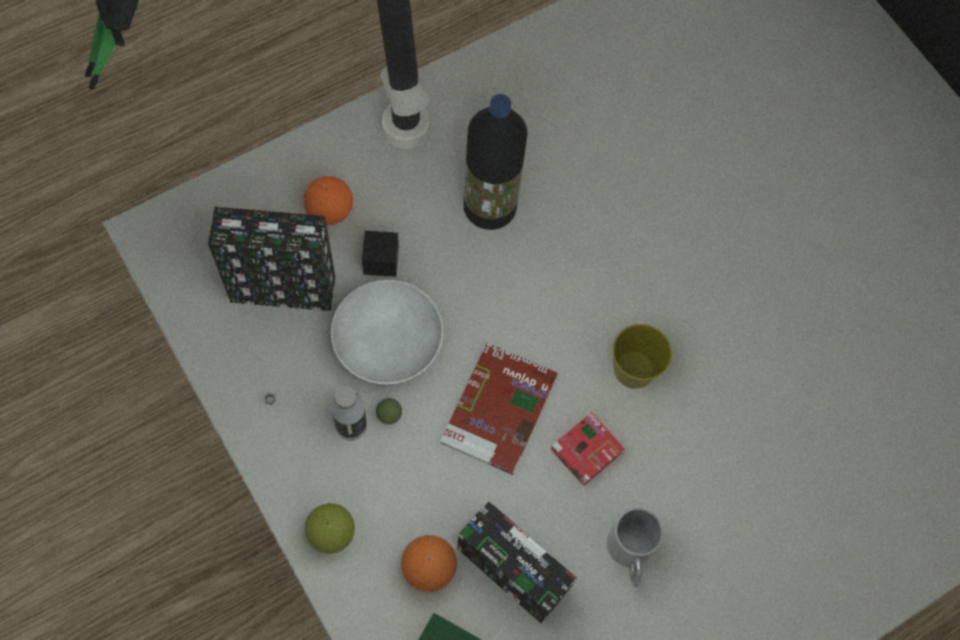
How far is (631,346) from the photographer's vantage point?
6.210 feet

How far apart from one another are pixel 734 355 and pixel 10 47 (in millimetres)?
1875

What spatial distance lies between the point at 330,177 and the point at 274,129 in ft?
2.945

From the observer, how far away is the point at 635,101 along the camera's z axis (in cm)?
208.3

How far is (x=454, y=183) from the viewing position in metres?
2.009

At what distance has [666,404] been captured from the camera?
1880 mm

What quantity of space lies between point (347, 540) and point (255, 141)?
4.237 feet

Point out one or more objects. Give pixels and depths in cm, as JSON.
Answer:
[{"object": "bowl", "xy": [387, 332], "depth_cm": 190.2}, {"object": "box", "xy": [587, 449], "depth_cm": 182.0}]

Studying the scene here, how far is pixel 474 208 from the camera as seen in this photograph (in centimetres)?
193.1

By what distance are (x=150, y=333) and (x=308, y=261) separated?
3.123 ft

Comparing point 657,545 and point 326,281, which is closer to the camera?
point 657,545

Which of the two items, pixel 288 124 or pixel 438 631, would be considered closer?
pixel 438 631

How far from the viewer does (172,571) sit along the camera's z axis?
239.3 centimetres

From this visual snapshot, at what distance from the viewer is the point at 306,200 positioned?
192.5 cm

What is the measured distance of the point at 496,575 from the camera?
1715mm

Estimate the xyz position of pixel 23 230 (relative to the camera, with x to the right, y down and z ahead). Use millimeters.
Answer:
(-992, -195, 2655)

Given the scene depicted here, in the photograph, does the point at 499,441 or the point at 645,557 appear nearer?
the point at 645,557

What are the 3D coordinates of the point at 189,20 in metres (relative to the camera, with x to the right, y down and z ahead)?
(-0.684, -0.705, 2.876)
